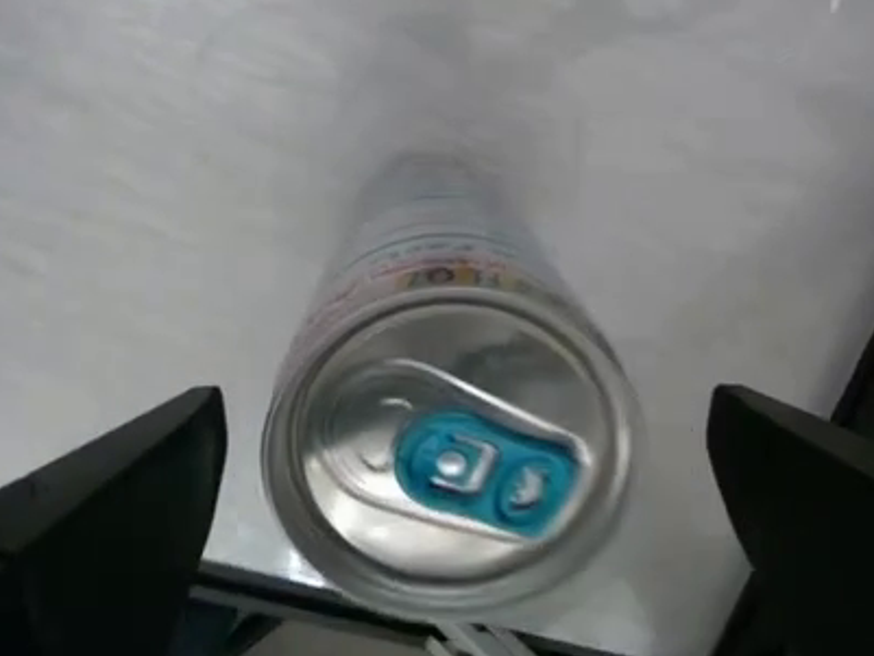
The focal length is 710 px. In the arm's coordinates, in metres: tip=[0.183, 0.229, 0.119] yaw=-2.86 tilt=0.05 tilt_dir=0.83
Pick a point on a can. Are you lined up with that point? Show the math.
Can: pixel (452, 417)
Spot straight below the gripper: (477, 420)
Error right in the picture ~ -0.005 m
Error up in the picture ~ 0.009 m
Picture right, in the arm's axes = (cos(yaw), sin(yaw)) = (cos(-2.86), sin(-2.86)) = (-0.961, -0.278)
Picture up, in the arm's axes = (-sin(yaw), cos(yaw)) = (0.278, -0.961)
Move = error right * picture right + error up * picture up = -0.005 * (-0.961, -0.278) + 0.009 * (0.278, -0.961) = (0.007, -0.007) m
New position = tip + move = (0.183, 0.229) + (0.007, -0.007) = (0.190, 0.222) m
Distance to move = sqrt(0.007**2 + (-0.007)**2) = 0.010 m
Lined up (within 0.02 m)? 0.010 < 0.02, so yes
